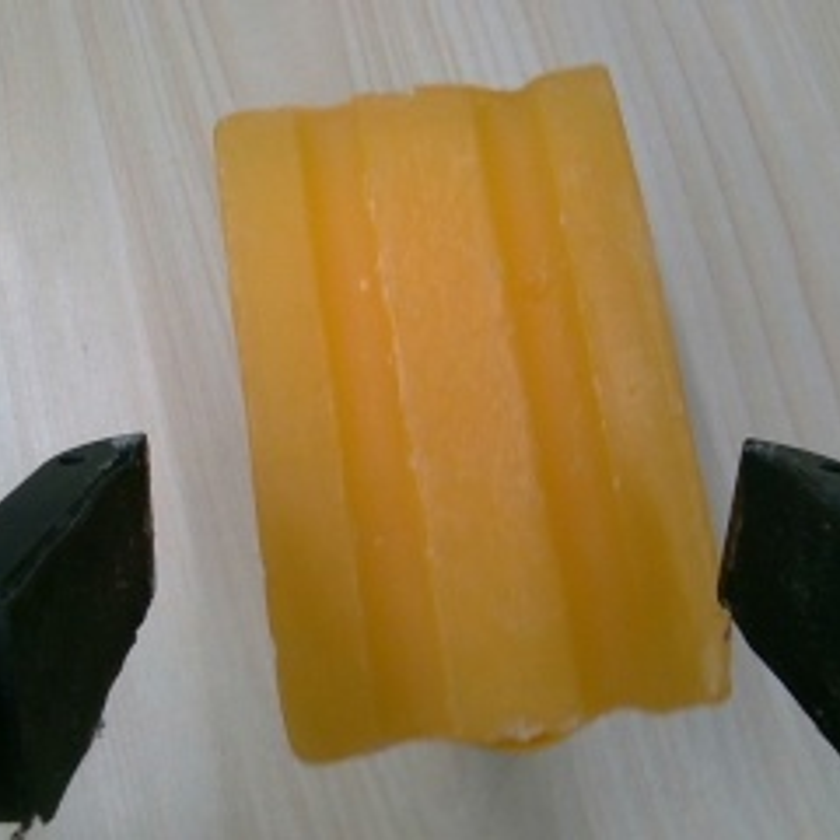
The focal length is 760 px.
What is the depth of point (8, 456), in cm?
20.6
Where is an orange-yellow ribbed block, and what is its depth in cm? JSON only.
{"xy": [491, 544], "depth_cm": 12.0}
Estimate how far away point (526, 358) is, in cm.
12.6
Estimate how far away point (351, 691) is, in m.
0.118
